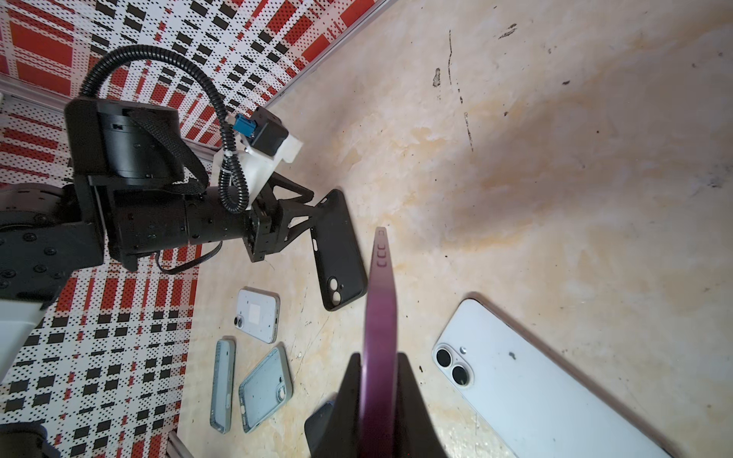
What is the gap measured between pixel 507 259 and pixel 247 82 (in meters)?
0.638

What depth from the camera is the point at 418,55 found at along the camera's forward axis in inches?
12.44

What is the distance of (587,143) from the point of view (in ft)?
0.636

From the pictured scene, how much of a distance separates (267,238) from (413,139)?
0.196 m

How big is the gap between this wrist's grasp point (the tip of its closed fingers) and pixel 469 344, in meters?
0.157

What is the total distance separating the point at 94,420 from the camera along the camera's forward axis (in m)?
0.576

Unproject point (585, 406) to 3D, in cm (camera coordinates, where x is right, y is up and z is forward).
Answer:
(13.9, -11.1, 16.7)

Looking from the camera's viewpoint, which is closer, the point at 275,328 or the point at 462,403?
the point at 462,403

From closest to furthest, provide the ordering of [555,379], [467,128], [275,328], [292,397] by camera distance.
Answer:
1. [555,379]
2. [467,128]
3. [292,397]
4. [275,328]

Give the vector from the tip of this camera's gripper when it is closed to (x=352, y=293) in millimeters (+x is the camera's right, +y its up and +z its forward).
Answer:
(-22, -30, 225)

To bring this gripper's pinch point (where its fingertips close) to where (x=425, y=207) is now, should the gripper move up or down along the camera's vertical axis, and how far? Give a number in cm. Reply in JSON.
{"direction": "up", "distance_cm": 6.7}

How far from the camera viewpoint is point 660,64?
0.175 meters

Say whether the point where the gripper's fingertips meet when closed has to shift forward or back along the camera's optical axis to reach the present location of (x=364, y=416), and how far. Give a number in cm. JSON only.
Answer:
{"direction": "back", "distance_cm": 3.7}

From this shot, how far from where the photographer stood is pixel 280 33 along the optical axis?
0.481 m

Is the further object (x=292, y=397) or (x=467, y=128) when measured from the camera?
(x=292, y=397)

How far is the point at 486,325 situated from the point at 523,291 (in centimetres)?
4.0

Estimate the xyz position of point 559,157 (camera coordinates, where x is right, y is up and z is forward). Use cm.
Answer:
(14.9, 4.9, 20.4)

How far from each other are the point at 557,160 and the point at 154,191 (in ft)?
1.148

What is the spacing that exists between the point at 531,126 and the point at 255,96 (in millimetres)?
626

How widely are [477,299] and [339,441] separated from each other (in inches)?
7.72

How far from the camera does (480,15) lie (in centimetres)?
27.0

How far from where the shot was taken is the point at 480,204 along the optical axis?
239 millimetres

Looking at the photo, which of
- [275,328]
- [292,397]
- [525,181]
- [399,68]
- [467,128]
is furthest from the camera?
[275,328]

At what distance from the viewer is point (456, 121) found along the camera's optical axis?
268 mm

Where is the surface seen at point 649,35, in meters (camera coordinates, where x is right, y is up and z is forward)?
(0.196, 0.124, 0.181)

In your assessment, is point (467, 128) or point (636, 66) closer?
point (636, 66)

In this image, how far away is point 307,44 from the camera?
0.504 m
